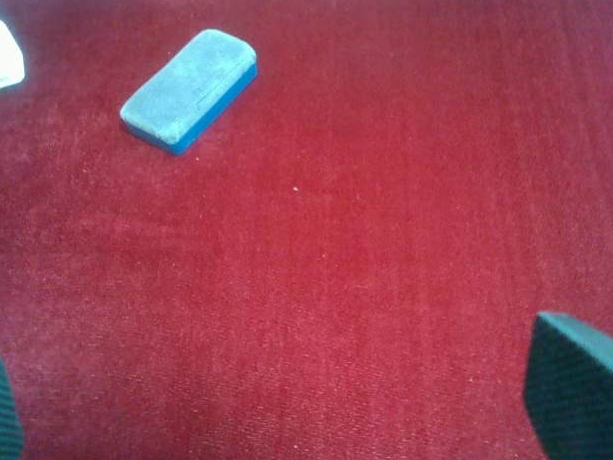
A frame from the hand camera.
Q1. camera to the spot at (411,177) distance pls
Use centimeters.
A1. Around 45.2 cm

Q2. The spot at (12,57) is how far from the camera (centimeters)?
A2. Around 52.1 cm

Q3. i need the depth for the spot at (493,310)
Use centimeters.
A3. Around 38.7 cm

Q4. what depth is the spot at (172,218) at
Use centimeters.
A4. Around 44.4 cm

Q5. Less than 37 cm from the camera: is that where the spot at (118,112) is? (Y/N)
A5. N

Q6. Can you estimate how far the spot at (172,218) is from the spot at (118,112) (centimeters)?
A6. Around 12.3 cm

